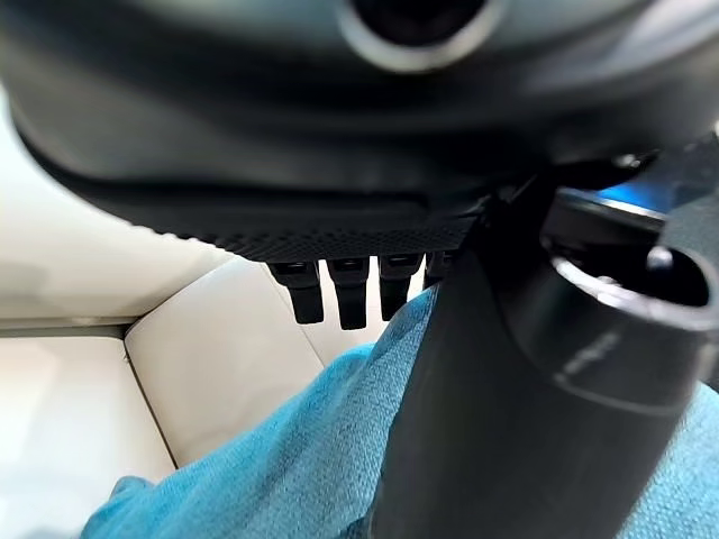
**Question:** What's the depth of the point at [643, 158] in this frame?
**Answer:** Around 6.1 cm.

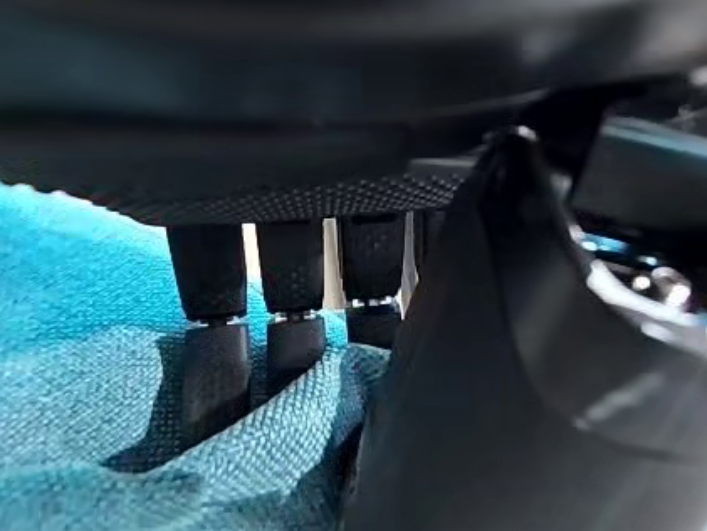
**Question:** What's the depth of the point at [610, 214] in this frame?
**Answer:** Around 6.2 cm.

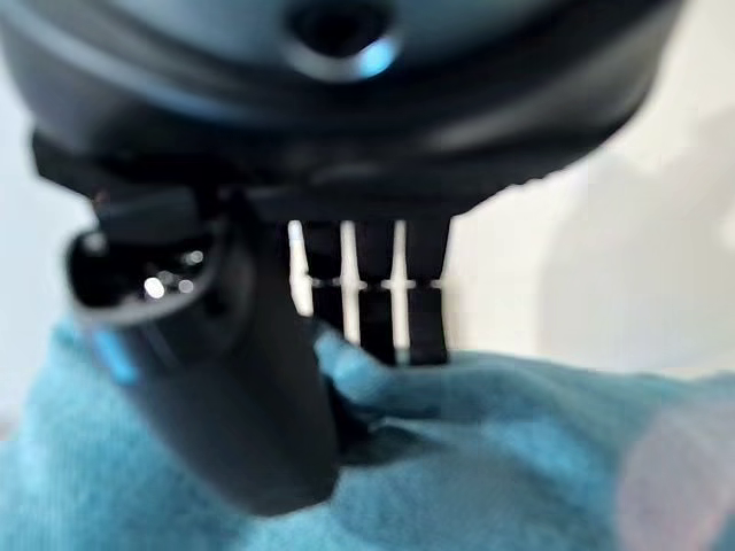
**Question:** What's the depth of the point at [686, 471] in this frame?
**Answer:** Around 9.6 cm.

